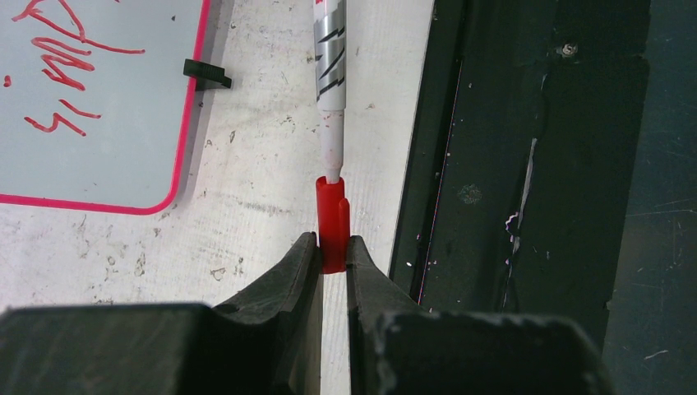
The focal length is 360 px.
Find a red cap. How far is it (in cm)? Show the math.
Position in the image: (332, 203)
Edges: (319, 225), (349, 223)
Apparent size = √((349 − 319)² + (225 − 223)²) = 30 px
True size ≈ 1.2 cm
Depth = focal length × true size ÷ apparent size = 360 × 1.2 ÷ 30 = 14.4 cm
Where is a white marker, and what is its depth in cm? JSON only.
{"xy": [325, 39], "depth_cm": 10.8}
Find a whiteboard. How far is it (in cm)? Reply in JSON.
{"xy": [95, 113], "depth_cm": 26.1}
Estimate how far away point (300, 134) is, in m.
0.305
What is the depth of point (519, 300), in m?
0.265
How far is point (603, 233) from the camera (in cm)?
25.6
